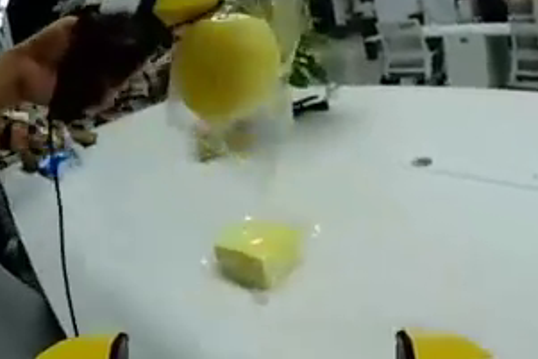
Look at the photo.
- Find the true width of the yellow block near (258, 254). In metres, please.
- I'd put it at 0.108 metres.
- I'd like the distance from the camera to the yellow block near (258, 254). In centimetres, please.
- About 41.2 centimetres.
